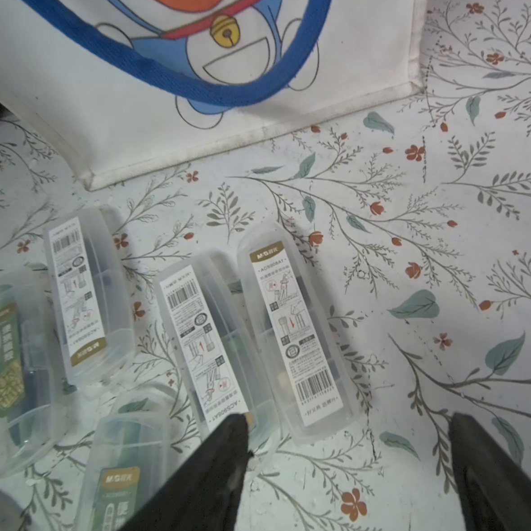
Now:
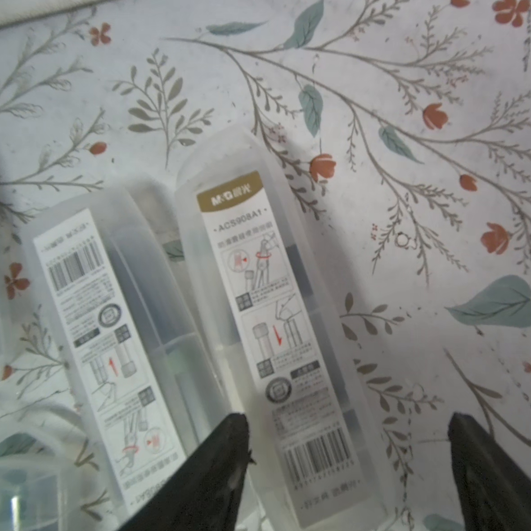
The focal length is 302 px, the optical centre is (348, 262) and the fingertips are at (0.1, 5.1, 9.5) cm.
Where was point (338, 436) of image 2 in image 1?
[325, 374]
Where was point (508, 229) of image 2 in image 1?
[420, 265]
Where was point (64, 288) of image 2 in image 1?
[175, 307]
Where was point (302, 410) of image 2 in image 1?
[305, 361]
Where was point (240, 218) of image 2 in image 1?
[272, 264]
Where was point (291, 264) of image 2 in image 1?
[299, 286]
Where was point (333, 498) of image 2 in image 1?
[323, 408]
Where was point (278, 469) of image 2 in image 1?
[291, 394]
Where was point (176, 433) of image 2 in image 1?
[236, 379]
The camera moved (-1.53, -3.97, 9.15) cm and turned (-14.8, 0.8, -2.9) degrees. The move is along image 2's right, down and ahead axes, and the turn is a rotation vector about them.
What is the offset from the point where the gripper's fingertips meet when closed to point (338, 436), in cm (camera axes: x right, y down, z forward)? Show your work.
Match in image 1: (325, 374)
Lens distortion: small
With the camera's turn undone = (325, 374) rotated by (14.8, -0.8, 2.9) degrees = (319, 290)
Parallax in y = 290 - 436 = -146 px
Pixels from centre = 290 - 262 = 28 px
Depth = (focal length * move down - pixels from centre * move ahead) / parallax = (302 * (-3.97) - 28 * 9.15) / (-146) = (-1198.94 - 256.2) / (-146) = -1455.14 / (-146) = 10.0 cm
Right of the camera: about -0.3 cm
Down from the camera: about 5.4 cm
From the fingertips = (right, down, depth) - fingertips = (-0.3, 5.4, 10.0) - (0.1, 5.1, 9.5) = (-0.4, 0.3, 0.5) cm
Is that point where the fingertips would close? yes
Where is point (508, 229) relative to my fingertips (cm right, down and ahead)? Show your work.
Match in image 1: (420, 265)
Lens distortion: small
With the camera's turn undone = (420, 265) rotated by (14.8, -0.8, 2.9) degrees = (419, 189)
Parallax in x = 419 - 508 = -89 px
Pixels from centre = 419 - 348 = 71 px
Depth = (focal length * move right - pixels from centre * move ahead) / parallax = (302 * (-1.53) - 71 * 9.15) / (-89) = (-462.06 - 649.65) / (-89) = -1111.71 / (-89) = 12.5 cm
Right of the camera: about 6.6 cm
Down from the camera: about -1.2 cm
From the fingertips = (right, down, depth) - fingertips = (6.6, -1.2, 12.5) - (0.1, 5.1, 9.5) = (6.5, -6.3, 3.0) cm
Is that point where the fingertips would close? no
